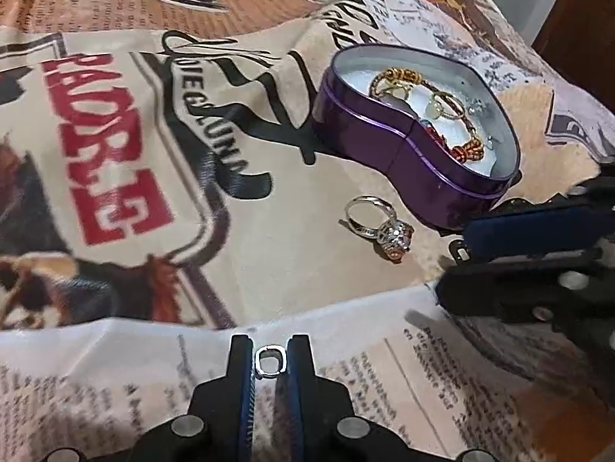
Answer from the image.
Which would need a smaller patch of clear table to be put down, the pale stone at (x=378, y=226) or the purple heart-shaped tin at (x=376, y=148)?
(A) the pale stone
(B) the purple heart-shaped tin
A
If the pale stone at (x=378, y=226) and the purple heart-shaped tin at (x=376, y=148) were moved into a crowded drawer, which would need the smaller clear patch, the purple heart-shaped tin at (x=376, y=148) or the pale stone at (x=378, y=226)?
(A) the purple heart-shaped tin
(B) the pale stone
B
